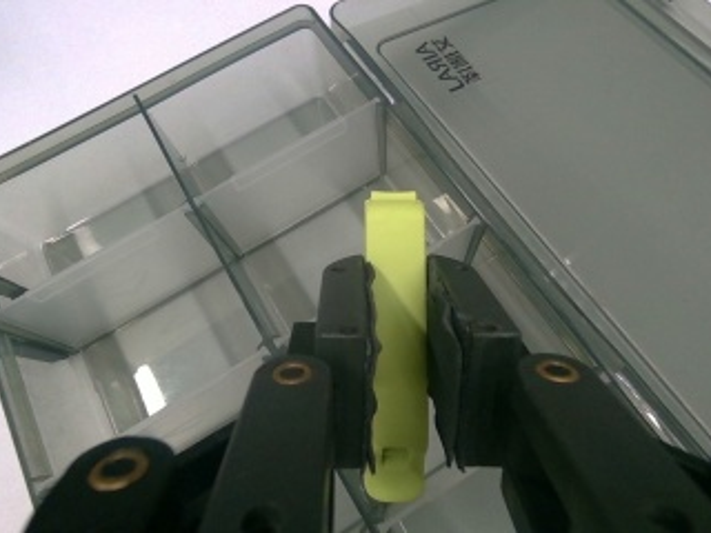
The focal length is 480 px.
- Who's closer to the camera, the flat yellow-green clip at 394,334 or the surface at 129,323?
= flat yellow-green clip at 394,334
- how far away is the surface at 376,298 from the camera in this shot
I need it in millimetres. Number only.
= 89
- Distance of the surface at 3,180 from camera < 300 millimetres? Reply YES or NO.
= YES
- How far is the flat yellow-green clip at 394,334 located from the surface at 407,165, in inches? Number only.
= 3.8
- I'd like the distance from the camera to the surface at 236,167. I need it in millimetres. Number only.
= 187
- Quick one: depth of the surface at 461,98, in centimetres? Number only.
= 17.5
